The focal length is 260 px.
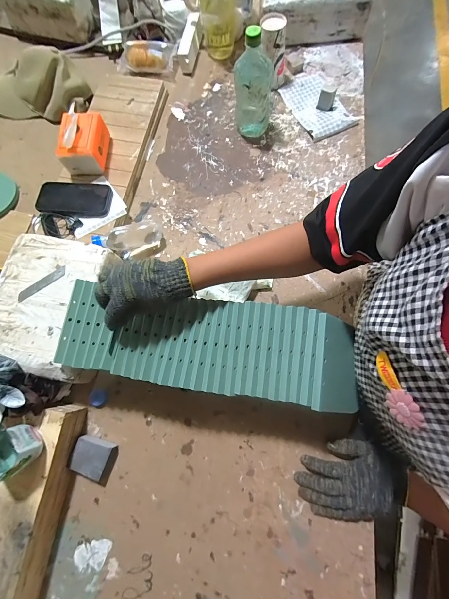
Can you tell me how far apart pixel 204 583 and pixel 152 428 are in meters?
0.26

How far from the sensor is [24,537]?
1.345 ft

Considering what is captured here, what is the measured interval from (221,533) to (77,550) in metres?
0.26

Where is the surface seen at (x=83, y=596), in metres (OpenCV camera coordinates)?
(-0.241, 0.505, 0.445)

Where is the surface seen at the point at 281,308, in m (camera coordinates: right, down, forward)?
(0.092, 0.014, 0.422)

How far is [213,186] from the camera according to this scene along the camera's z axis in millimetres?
667

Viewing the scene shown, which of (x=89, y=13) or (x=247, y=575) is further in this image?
(x=89, y=13)

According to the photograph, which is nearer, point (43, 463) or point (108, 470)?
point (43, 463)

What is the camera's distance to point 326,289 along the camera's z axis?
0.56m

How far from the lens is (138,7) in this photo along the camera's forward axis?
2.583 ft

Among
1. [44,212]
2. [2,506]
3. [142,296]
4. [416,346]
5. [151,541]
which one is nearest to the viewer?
[416,346]

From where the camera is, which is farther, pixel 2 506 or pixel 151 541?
pixel 151 541

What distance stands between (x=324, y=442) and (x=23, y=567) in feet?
1.73

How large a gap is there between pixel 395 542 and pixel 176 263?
151.7 cm

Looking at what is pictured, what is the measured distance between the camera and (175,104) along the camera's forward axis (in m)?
0.77

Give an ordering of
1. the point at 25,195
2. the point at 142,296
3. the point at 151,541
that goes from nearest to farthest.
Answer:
the point at 142,296 < the point at 151,541 < the point at 25,195

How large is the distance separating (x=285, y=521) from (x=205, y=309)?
399 millimetres

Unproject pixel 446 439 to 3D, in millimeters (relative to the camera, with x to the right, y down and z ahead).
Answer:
(197, 124, 232)

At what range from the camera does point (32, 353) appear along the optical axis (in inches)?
18.27

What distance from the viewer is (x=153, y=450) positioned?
0.50 metres

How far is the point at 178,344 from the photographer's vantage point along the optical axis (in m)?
0.43

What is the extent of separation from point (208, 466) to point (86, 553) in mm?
256

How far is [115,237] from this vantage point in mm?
587
